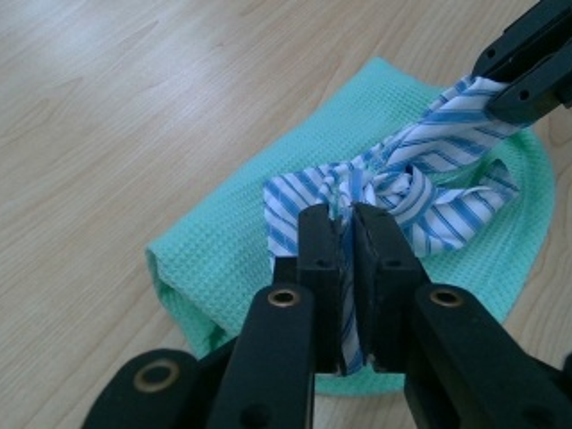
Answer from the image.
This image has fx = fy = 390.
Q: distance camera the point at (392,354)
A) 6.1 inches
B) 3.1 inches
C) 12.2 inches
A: B
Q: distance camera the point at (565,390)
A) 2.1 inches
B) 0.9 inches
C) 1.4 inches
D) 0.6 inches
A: A
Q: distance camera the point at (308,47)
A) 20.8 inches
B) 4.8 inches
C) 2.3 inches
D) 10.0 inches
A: D
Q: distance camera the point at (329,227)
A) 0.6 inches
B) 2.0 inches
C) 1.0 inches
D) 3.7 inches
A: D
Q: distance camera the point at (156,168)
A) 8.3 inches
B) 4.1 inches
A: A
